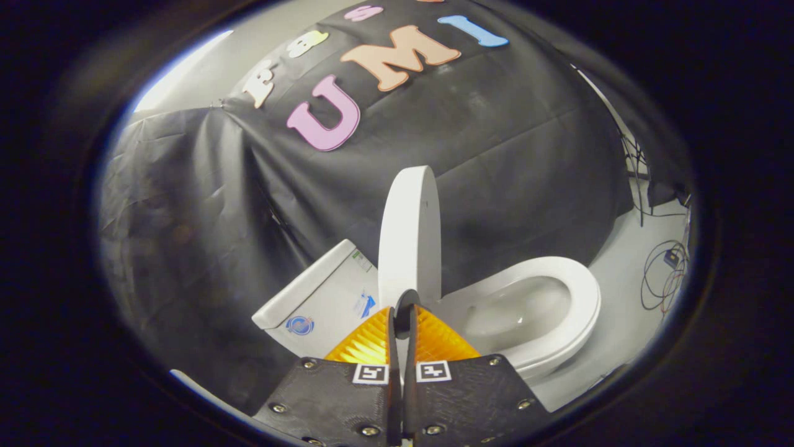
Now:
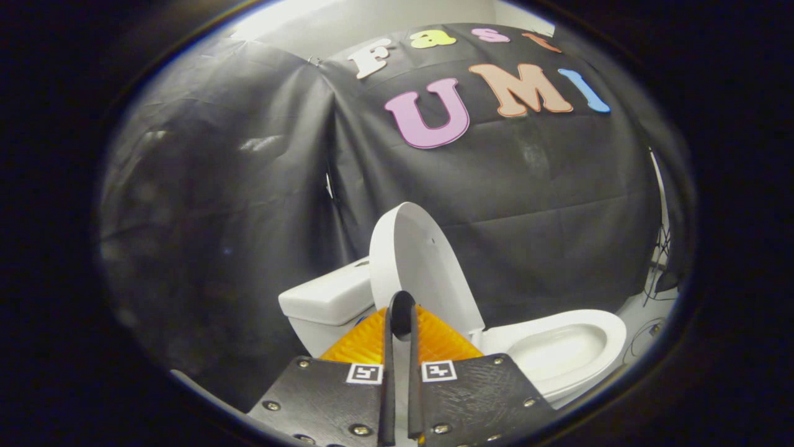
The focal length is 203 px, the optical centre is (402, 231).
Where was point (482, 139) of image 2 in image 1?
[379, 119]
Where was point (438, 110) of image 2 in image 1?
[329, 110]
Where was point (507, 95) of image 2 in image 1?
[383, 69]
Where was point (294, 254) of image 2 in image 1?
[267, 282]
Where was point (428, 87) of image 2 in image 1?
[313, 92]
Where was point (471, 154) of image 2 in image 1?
[374, 137]
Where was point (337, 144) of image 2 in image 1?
[264, 176]
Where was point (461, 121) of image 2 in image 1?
[352, 112]
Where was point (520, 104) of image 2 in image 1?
[399, 72]
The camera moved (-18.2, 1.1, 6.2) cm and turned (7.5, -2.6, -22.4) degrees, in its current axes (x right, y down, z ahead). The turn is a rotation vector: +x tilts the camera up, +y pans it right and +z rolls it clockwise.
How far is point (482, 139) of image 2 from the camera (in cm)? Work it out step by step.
Match in image 1: (379, 119)
Lens distortion: too large to triangulate
Depth by eye ≈ 60.7 cm
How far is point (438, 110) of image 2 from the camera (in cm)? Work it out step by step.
Match in image 1: (329, 110)
Lens distortion: too large to triangulate
Depth by eye ≈ 63.6 cm
